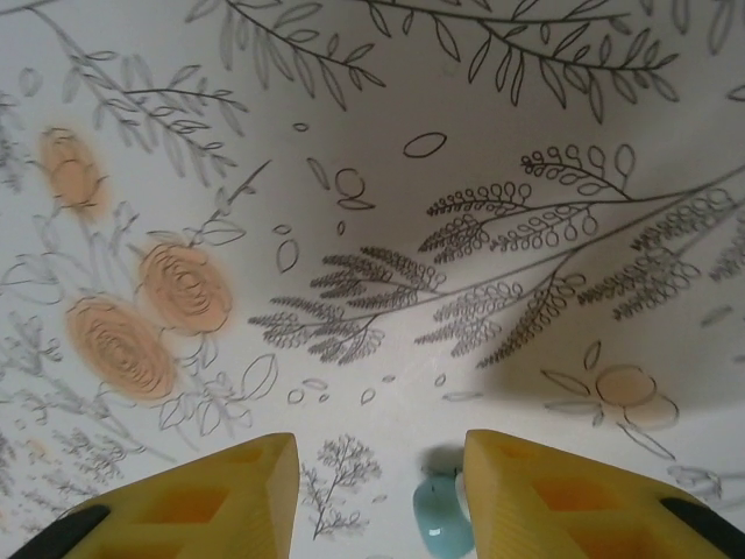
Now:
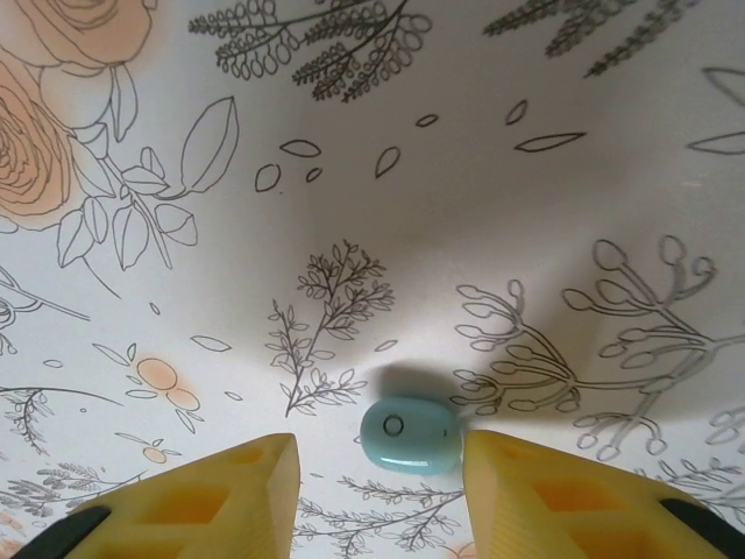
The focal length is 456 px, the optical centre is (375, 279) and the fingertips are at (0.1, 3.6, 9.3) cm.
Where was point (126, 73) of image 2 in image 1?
[211, 337]
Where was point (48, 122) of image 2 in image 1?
[163, 354]
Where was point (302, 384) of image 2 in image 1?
[324, 518]
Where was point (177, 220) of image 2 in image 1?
[239, 412]
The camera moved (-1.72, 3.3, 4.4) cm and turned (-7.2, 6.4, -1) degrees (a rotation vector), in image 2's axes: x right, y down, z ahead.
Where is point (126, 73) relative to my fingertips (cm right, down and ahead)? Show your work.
Match in image 1: (211, 337)
Lens distortion: small
Corrected for the turn = (211, 337) rotated by (7.2, -6.4, 1) degrees = (152, 277)
Disparity in y = 277 - 73 = 204 px
Pixels from centre = 277 - 279 = -2 px
Depth = (focal length · move down - pixels from centre · move ahead) / disparity = (456 · 3.3 - (-2) · 4.4) / 204 = (1504.8 - (-8.8)) / 204 = 1513.6 / 204 = 7.4 cm
Right of the camera = (x - centre x) · depth / focal length = (126 - 375) · 7.4 / 456 = -4.0 cm
Down from the camera = (y - centre y) · depth / focal length = (73 - 279) · 7.4 / 456 = -3.3 cm
From the fingertips = (right, down, depth) - fingertips = (-4.0, -3.3, 7.4) - (0.1, 3.6, 9.3) = (-4.1, -6.9, -1.9) cm
Between the fingers? no
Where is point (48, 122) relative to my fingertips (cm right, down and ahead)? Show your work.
Match in image 1: (163, 354)
Lens distortion: small
Corrected for the turn = (163, 354) rotated by (7.2, -6.4, 1) degrees = (100, 294)
Disparity in y = 294 - 122 = 172 px
Pixels from centre = 294 - 279 = 15 px
Depth = (focal length · move down - pixels from centre · move ahead) / disparity = (456 · 3.3 - 15 · 4.4) / 172 = (1504.8 - 66) / 172 = 1438.8 / 172 = 8.4 cm
Right of the camera = (x - centre x) · depth / focal length = (48 - 375) · 8.4 / 456 = -6.0 cm
Down from the camera = (y - centre y) · depth / focal length = (122 - 279) · 8.4 / 456 = -2.9 cm
From the fingertips = (right, down, depth) - fingertips = (-6.0, -2.9, 8.4) - (0.1, 3.6, 9.3) = (-6.1, -6.5, -0.9) cm
Between the fingers? no
